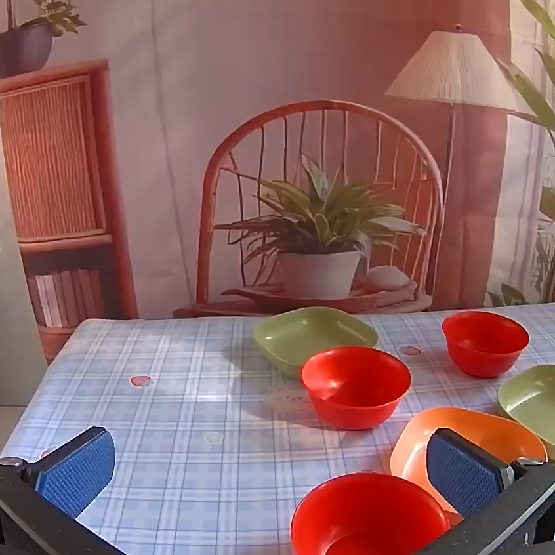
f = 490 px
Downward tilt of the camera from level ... 22°
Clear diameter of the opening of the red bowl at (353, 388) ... 10.4 cm
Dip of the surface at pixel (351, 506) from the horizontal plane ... 66°
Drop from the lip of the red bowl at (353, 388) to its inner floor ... 4.2 cm
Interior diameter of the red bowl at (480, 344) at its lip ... 10.6 cm
